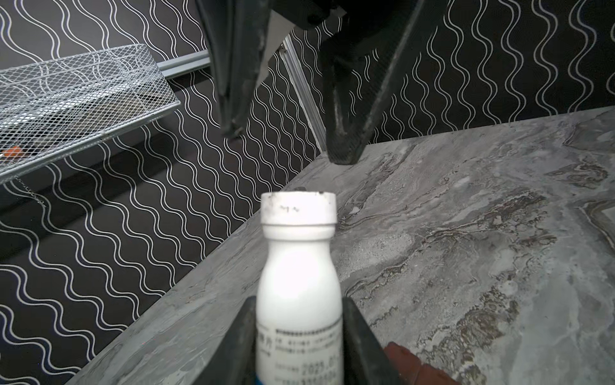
(1) Which one is closer up, pixel (156, 90) or pixel (539, 156)? Tell me briefly.
Solution: Looking at pixel (156, 90) and pixel (539, 156), what sits nearer the lens is pixel (539, 156).
(2) From this vantage point, how far off is pixel (353, 183)? No need to be exact. Tell me briefly.
Solution: Measured from the camera, pixel (353, 183) is 50 cm away.
(3) Of pixel (502, 191) and pixel (123, 276), which sits deeper in the scene? Tell me briefly.
Solution: Of pixel (502, 191) and pixel (123, 276), the more distant from the viewpoint is pixel (123, 276).
(4) Under 100 cm from the camera, pixel (290, 108)?
Solution: Yes
(5) From where this photo was taken, how far away is pixel (461, 38)? No need to be exact. Tell me briefly.
Solution: The camera is separated from pixel (461, 38) by 45 cm.
